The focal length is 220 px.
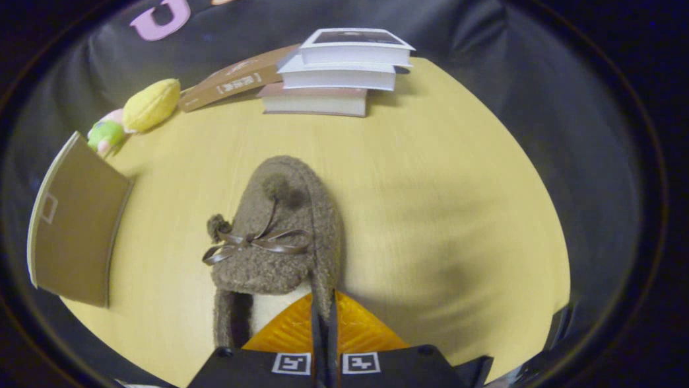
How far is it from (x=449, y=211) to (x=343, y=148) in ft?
0.493

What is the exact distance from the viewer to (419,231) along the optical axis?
0.673 feet

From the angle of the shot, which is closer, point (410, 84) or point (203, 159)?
point (203, 159)

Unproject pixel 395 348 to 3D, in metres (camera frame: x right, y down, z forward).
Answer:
(0.026, 0.080, 0.073)

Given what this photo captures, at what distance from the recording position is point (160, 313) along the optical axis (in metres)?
0.152

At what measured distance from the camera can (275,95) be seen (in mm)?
286

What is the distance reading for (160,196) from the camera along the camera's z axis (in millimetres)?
242

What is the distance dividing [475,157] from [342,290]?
0.826ft

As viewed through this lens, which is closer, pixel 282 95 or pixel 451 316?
pixel 451 316

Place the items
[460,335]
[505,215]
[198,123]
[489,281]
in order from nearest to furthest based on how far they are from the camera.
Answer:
[460,335] → [489,281] → [505,215] → [198,123]

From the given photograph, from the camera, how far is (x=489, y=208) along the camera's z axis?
0.216 metres

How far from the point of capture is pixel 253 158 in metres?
0.262

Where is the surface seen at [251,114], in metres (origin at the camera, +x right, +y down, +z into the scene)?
(-0.150, -0.155, 0.314)

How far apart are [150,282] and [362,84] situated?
43.2 cm

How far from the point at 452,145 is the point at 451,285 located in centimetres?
20.0

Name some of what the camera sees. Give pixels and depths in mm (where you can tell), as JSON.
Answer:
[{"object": "fuzzy brown slipper", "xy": [280, 232]}, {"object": "brown cardboard storage box", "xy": [74, 221]}, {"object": "brown book", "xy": [236, 79], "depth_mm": 296}, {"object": "wooden table", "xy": [427, 184], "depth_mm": 233}]

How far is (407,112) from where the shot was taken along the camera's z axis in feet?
0.980

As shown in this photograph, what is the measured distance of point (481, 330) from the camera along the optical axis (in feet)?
0.470
